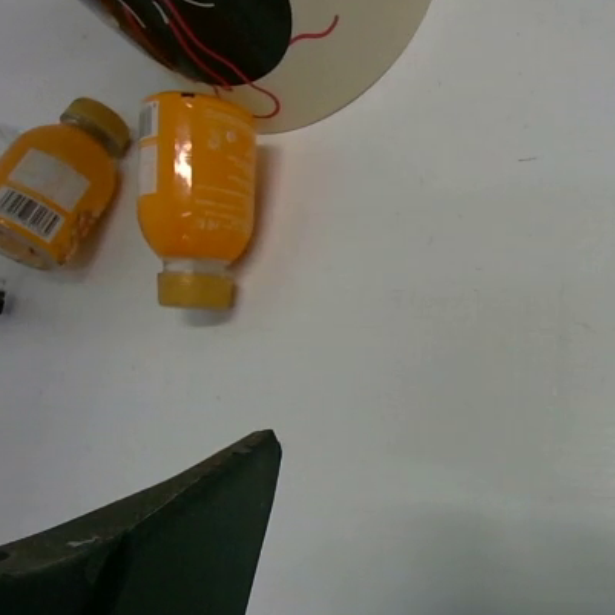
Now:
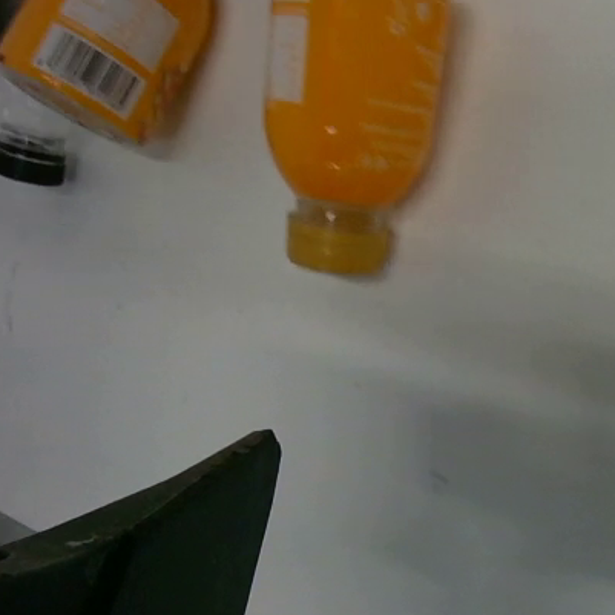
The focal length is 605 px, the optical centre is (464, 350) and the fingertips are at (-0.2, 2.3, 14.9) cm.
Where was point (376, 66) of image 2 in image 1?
[202, 166]
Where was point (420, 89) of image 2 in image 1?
[235, 181]
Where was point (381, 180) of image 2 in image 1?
[215, 236]
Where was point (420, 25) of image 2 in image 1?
[229, 143]
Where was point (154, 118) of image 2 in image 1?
[71, 245]
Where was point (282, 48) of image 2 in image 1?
[145, 165]
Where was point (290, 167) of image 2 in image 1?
[154, 236]
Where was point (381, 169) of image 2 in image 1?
[213, 228]
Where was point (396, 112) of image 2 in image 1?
[219, 193]
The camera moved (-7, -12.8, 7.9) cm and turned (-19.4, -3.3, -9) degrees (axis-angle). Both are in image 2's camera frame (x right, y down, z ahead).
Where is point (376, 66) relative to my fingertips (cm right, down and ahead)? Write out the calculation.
In image 1: (202, 166)
Lens distortion: small
Without the rotation = (202, 166) rotated by (19.4, 3.3, 9) degrees = (251, -132)
Parallax in y = -132 - 66 = -198 px
Pixels from centre = -132 - 350 = -482 px
Depth = (focal length * move down - pixels from centre * move ahead) / parallax = (605 * (-12.8) - (-482) * 7.9) / (-198) = (-7744 - (-3807.8)) / (-198) = -3936.2 / (-198) = 19.9 cm
Right of the camera = (x - centre x) * depth / focal length = (376 - 464) * 19.9 / 605 = -2.9 cm
Down from the camera = (y - centre y) * depth / focal length = (66 - 350) * 19.9 / 605 = -9.3 cm
Offset = (right, down, depth) - fingertips = (-2.9, -9.3, 19.9) - (-0.2, 2.3, 14.9) = (-2.7, -11.6, 5.0) cm
Would the fingertips close on that exact spot? no
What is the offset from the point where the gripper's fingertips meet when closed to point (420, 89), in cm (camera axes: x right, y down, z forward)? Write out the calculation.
In image 1: (235, 181)
Lens distortion: small
Without the rotation = (235, 181) rotated by (19.4, 3.3, 9) degrees = (288, -106)
Parallax in y = -106 - 89 = -195 px
Pixels from centre = -106 - 350 = -456 px
Depth = (focal length * move down - pixels from centre * move ahead) / parallax = (605 * (-12.8) - (-456) * 7.9) / (-195) = (-7744 - (-3602.4)) / (-195) = -4141.6 / (-195) = 21.2 cm
Right of the camera = (x - centre x) * depth / focal length = (420 - 464) * 21.2 / 605 = -1.5 cm
Down from the camera = (y - centre y) * depth / focal length = (89 - 350) * 21.2 / 605 = -9.1 cm
Offset = (right, down, depth) - fingertips = (-1.5, -9.1, 21.2) - (-0.2, 2.3, 14.9) = (-1.3, -11.4, 6.3) cm
Would the fingertips close on that exact spot? no
